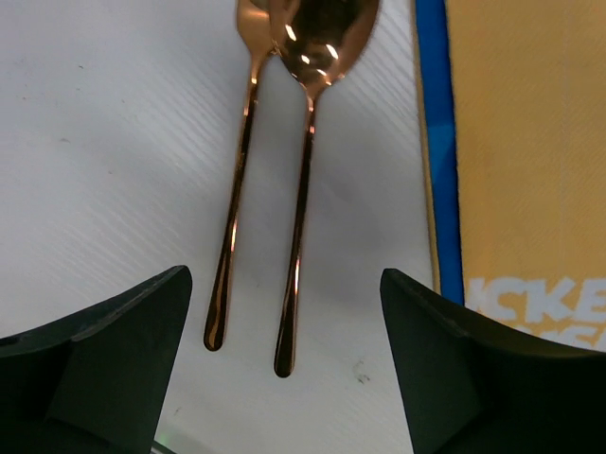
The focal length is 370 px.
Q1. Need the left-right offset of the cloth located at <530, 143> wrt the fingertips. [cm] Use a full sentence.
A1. Relative to the jaws, the side-to-side position of the cloth located at <530, 143> is 10.2 cm right.

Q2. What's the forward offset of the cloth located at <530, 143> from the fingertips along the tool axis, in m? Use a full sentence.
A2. Along the gripper's pointing direction, the cloth located at <530, 143> lies ahead of the fingertips by 0.045 m.

